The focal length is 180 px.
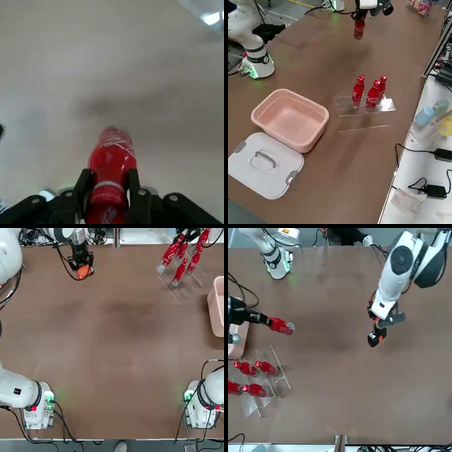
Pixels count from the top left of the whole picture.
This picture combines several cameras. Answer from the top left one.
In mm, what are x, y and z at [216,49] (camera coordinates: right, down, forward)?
(253, -151, 422)

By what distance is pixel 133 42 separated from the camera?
20.00 inches

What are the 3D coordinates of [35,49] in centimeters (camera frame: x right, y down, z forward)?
(-28.4, -23.3, 68.3)

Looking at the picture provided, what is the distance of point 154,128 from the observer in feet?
1.903

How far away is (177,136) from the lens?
554 mm

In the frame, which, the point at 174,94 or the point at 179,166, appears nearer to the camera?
the point at 174,94

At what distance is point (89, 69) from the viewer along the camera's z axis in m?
0.606

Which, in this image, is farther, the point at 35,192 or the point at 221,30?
the point at 35,192

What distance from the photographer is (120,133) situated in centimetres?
22.3

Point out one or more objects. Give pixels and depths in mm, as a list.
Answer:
- Coca-Cola bottle [112, 161]: 154 mm

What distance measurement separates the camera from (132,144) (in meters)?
0.206

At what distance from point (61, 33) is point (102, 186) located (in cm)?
59.7

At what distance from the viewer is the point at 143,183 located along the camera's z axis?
69.1 cm

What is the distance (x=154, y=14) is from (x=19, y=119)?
77.0 cm

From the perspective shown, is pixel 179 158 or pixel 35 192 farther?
pixel 35 192

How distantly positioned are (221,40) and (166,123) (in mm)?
267

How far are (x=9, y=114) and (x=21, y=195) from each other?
628 millimetres

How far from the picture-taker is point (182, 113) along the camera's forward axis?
0.520m
